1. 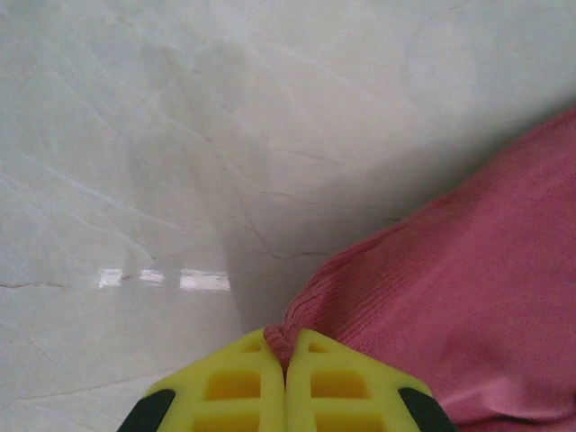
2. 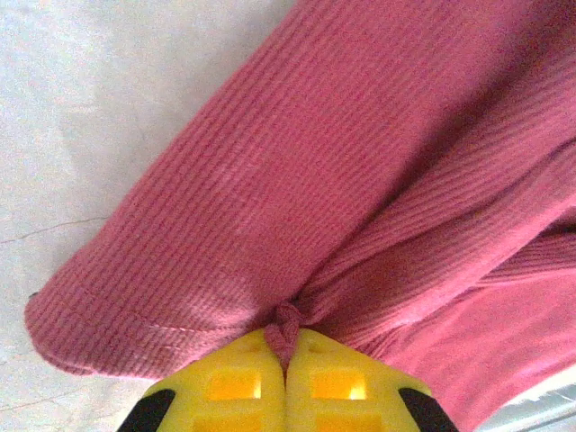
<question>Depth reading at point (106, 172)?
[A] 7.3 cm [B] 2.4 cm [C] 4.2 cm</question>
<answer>[A]</answer>
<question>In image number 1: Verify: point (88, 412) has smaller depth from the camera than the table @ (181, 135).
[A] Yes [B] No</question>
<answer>[B]</answer>
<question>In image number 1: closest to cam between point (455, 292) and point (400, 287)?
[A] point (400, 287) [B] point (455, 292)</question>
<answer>[A]</answer>
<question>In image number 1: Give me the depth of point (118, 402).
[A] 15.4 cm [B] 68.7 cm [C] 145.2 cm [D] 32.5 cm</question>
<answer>[A]</answer>
